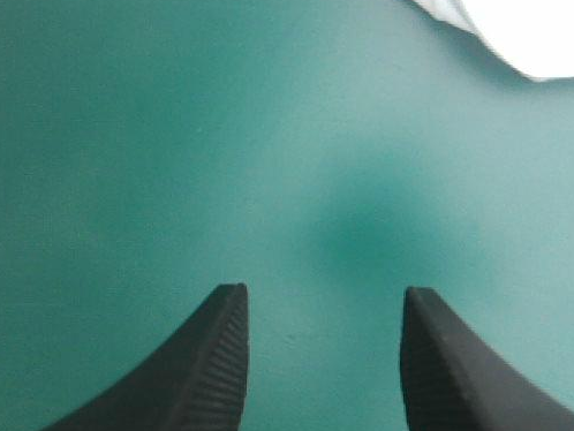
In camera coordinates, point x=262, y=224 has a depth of 224mm.
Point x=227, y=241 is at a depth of 227mm.
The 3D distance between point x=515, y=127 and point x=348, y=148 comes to 62mm.
